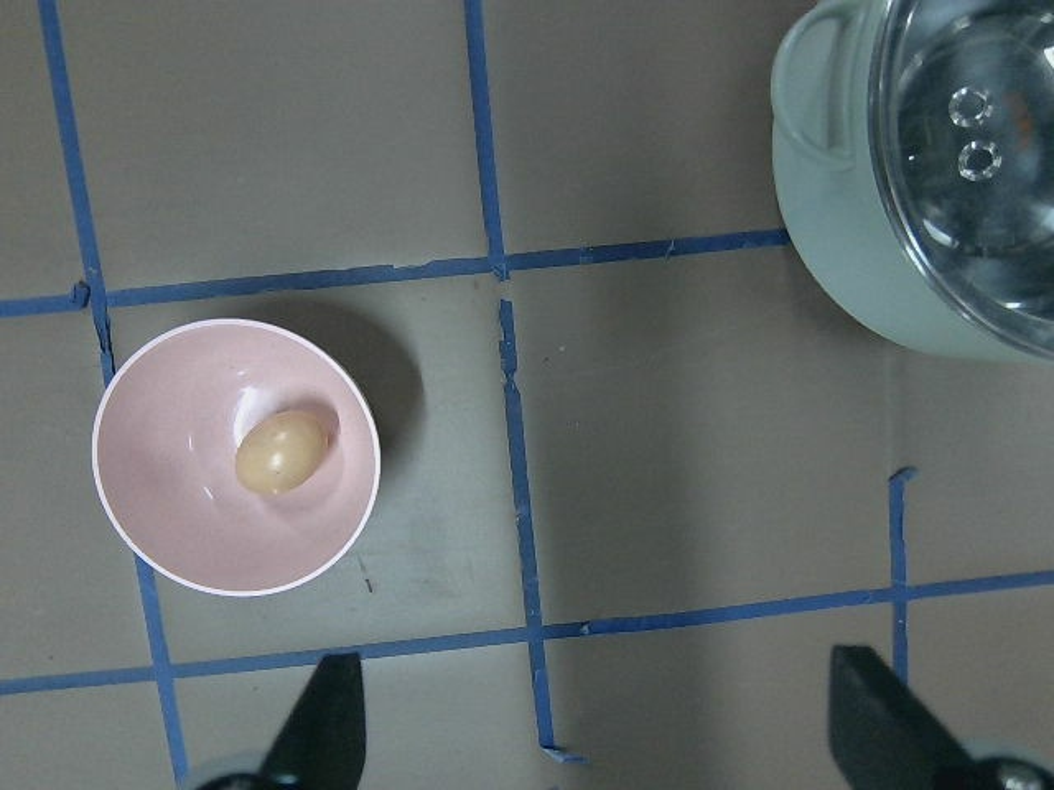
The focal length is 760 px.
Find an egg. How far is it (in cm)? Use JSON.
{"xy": [280, 453], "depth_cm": 42.7}
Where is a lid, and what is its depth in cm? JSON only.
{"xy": [964, 66], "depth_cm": 40.7}
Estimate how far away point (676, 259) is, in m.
0.46
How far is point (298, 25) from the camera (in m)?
0.43
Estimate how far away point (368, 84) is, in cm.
44.0
